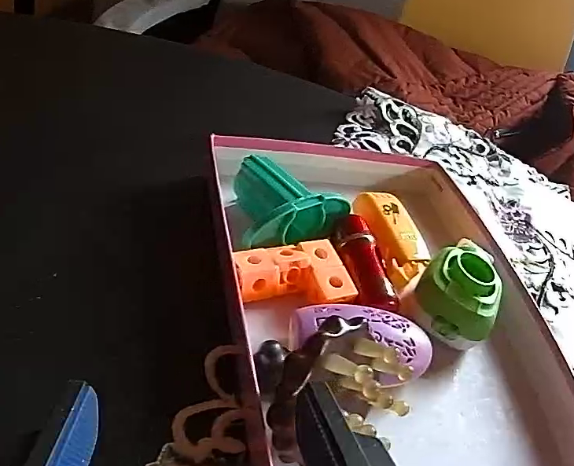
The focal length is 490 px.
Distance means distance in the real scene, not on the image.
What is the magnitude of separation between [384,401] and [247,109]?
0.316m

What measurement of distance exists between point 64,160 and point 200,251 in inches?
4.89

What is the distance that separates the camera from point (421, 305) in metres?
0.259

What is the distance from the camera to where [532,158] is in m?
0.690

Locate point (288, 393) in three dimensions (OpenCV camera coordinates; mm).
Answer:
(2, 56, 164)

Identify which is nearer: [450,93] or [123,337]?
[123,337]

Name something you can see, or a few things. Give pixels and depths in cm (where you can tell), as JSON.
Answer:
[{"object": "dark bead string", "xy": [289, 381]}, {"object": "brown jacket", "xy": [425, 68], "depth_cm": 78.2}, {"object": "pink-rimmed white box", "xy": [480, 421], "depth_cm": 23.3}, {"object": "green spool", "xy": [284, 201], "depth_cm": 27.4}, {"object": "orange block", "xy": [292, 271], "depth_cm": 25.4}, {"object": "light-green cap", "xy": [460, 291], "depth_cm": 25.2}]

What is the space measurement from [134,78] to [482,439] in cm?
41.3

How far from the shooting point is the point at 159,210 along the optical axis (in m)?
0.293

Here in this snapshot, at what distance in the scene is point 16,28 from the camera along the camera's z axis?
1.602 feet

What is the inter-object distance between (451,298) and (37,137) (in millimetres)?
302

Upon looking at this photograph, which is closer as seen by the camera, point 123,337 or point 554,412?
point 123,337

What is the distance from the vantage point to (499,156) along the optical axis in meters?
0.494

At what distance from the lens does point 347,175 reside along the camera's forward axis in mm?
360

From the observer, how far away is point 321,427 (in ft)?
0.330

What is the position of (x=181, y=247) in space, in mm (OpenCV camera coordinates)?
(-61, 8, 274)

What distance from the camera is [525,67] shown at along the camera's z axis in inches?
35.19

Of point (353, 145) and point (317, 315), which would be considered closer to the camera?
point (317, 315)
